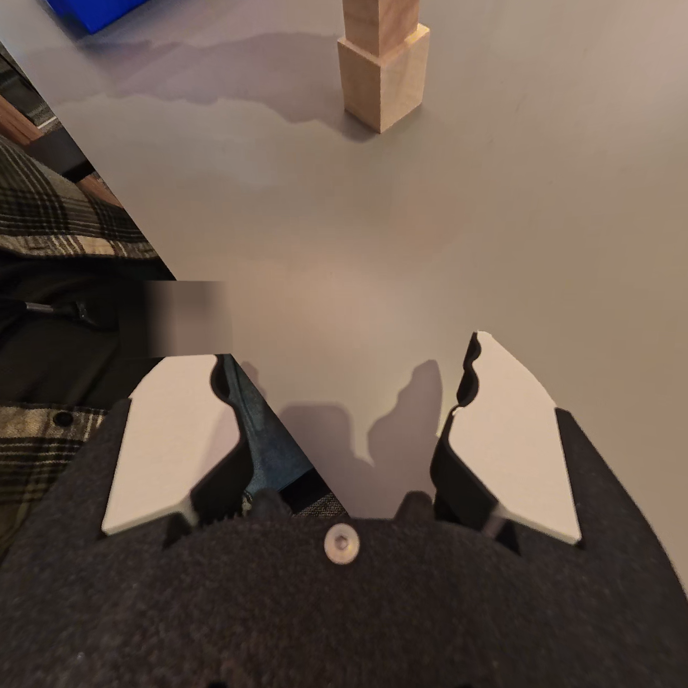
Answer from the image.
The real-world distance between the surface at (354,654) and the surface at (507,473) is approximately 5 cm.
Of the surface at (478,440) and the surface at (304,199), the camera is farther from the surface at (304,199).
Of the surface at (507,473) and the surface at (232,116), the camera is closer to the surface at (507,473).
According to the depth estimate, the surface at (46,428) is 20 cm from the camera.
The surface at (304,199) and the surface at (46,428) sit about 26 cm from each other.
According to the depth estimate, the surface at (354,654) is 4 cm from the camera.
